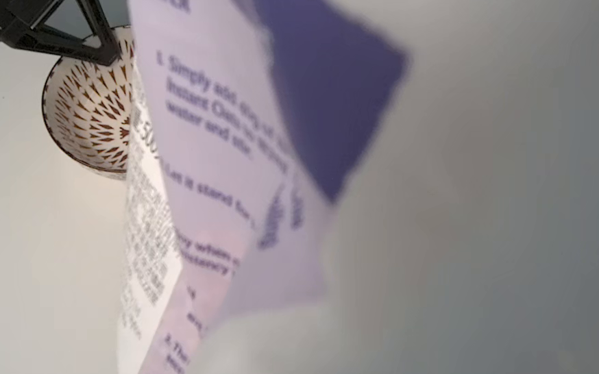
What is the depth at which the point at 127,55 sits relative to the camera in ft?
0.977

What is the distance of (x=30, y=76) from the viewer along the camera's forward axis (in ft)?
1.160

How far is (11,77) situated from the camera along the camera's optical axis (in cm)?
34.9

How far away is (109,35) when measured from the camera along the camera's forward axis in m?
0.274

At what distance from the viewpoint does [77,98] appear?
289 millimetres

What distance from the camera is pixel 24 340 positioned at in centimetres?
27.4

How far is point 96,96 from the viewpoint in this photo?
0.293 meters

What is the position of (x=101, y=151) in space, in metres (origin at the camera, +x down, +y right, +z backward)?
(-0.022, -0.133, -0.299)

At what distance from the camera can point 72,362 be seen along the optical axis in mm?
278

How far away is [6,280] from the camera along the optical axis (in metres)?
0.285
